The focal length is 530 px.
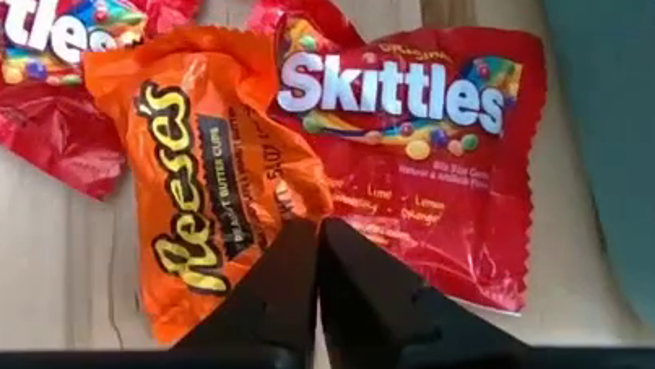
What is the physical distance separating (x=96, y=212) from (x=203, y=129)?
0.125ft

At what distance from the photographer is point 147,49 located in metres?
0.117

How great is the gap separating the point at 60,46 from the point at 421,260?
0.101 metres

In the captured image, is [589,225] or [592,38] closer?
[592,38]

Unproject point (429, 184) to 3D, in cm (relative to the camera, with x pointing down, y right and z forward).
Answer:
(0.0, 2.5, 13.4)

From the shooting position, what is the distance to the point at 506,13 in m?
0.155

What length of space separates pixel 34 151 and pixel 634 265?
14.4 centimetres

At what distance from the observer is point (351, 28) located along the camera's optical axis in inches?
5.26

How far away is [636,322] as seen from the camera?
0.494 ft

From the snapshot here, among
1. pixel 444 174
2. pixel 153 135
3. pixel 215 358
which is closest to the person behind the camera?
pixel 215 358

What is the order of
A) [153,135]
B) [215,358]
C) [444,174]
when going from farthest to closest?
[444,174]
[153,135]
[215,358]

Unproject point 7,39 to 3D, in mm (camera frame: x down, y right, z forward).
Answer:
(-33, -73, 111)

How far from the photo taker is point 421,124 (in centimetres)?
13.2

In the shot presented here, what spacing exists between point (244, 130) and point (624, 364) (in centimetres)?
9.0

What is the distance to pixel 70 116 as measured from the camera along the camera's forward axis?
12.0cm

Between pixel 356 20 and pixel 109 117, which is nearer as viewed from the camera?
pixel 109 117

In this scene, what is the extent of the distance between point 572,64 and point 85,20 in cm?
12.0

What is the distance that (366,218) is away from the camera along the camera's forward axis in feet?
0.428

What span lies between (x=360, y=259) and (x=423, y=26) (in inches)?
3.47

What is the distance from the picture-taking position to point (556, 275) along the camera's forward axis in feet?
0.487

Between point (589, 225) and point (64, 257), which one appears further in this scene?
point (589, 225)

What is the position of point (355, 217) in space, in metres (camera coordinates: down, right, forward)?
(0.008, 0.006, 0.130)

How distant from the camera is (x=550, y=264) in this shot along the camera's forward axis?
14.8cm
